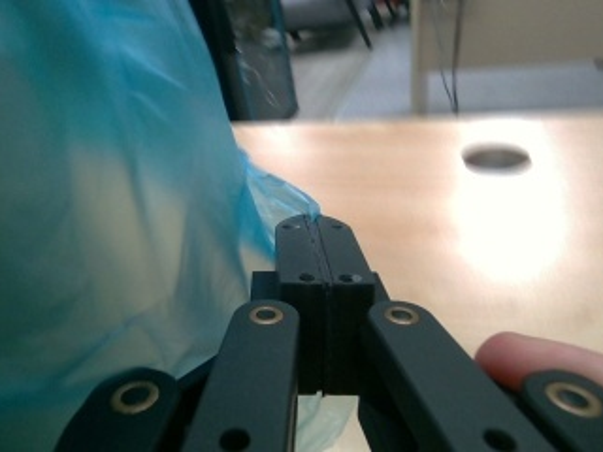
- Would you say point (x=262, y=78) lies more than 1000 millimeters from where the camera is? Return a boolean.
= True
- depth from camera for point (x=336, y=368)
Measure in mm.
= 85
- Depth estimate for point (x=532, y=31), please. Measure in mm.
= 1320
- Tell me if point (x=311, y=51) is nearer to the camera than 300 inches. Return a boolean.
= True
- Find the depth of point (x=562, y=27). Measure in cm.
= 129.6
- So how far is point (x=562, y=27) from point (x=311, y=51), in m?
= 2.226
